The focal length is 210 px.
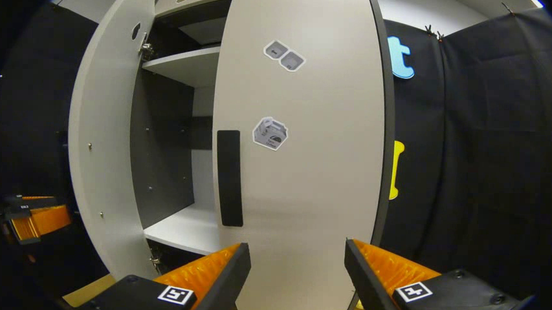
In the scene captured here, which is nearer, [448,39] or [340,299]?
[340,299]

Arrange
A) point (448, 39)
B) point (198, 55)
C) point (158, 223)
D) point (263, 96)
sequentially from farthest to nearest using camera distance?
point (448, 39) > point (158, 223) > point (198, 55) > point (263, 96)

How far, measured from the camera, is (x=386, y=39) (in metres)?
0.26

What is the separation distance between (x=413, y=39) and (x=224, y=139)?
1.15m

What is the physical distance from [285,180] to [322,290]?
257 mm

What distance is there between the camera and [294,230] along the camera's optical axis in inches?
11.32

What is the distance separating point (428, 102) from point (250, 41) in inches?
36.57

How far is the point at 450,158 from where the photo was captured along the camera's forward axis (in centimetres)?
74.3

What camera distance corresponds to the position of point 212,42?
0.58 meters

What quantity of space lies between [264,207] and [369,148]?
0.579 ft

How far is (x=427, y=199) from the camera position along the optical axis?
824 mm

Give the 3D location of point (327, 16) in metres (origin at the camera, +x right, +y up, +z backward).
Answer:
(0.077, 0.253, -0.255)

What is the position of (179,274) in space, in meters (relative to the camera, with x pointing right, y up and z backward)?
(-0.057, -0.078, -0.092)

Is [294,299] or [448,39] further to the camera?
[448,39]

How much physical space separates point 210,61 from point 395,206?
979mm

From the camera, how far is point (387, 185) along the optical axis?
0.28 meters

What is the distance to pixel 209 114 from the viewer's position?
0.66 meters

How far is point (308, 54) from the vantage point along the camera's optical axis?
0.865 feet

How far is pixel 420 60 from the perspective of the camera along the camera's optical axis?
2.481ft

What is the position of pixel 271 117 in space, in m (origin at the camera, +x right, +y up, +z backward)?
(-0.006, 0.058, -0.274)

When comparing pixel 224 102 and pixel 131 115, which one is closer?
pixel 224 102

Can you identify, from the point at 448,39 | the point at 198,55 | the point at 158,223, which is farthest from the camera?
the point at 448,39

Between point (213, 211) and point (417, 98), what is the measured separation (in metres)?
1.01
